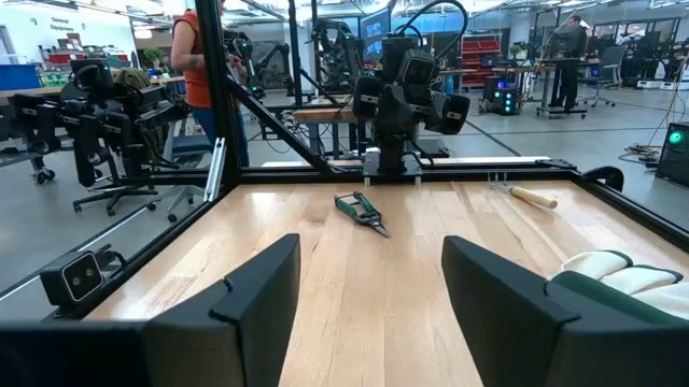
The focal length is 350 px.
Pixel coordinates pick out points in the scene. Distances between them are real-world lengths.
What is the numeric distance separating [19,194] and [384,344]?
4.276 m

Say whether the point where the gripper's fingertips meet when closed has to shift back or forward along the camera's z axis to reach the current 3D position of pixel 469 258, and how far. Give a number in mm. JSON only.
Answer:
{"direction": "back", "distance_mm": 22}

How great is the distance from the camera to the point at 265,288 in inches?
2.85

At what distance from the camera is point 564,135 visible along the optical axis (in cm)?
442.2

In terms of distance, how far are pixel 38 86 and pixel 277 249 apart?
4328 millimetres

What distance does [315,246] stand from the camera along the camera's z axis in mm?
507

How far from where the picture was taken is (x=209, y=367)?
0.050 meters

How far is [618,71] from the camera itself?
496.0 centimetres

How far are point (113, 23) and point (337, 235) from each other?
587.8 centimetres

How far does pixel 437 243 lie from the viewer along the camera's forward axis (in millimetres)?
498

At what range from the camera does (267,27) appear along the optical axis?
3686mm

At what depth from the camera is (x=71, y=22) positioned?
444.4 cm

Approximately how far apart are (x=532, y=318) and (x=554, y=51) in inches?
240.20

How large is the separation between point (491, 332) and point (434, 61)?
55.3 cm

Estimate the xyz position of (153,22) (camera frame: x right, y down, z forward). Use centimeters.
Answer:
(-273.6, -246.9, 497.9)

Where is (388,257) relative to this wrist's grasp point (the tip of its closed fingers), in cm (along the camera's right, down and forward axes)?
(5.0, 6.8, 36.1)

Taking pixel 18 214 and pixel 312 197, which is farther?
pixel 18 214

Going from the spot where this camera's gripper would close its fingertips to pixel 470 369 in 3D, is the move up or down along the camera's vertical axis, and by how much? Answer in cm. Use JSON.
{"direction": "down", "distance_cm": 13.0}

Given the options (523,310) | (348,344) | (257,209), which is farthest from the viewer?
(257,209)

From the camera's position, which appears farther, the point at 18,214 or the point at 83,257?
the point at 18,214

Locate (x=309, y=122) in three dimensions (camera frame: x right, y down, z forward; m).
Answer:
(-0.201, -0.424, 2.078)

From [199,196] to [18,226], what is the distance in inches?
107.49

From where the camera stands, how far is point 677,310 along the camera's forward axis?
236mm

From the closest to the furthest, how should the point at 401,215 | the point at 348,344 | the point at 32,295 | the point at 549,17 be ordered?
1. the point at 348,344
2. the point at 32,295
3. the point at 401,215
4. the point at 549,17

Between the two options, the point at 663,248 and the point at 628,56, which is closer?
the point at 663,248

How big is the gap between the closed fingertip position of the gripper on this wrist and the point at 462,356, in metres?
0.251

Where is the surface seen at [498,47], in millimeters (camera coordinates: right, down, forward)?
(2309, -2159, 5139)
